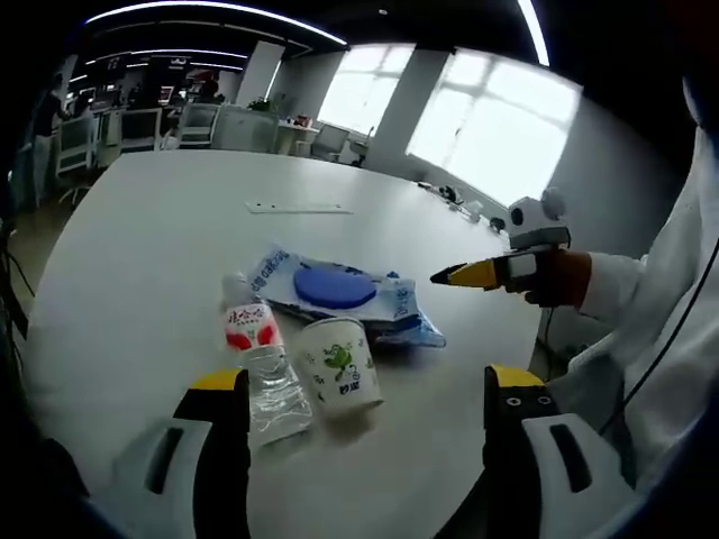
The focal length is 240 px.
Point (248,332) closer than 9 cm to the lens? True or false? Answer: False
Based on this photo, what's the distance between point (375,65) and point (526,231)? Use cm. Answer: About 417.4 cm
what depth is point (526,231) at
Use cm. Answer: About 24.3 cm
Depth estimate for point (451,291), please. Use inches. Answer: About 19.0 in
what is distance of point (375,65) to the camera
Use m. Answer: About 2.847 m
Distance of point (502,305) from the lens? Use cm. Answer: About 52.5 cm
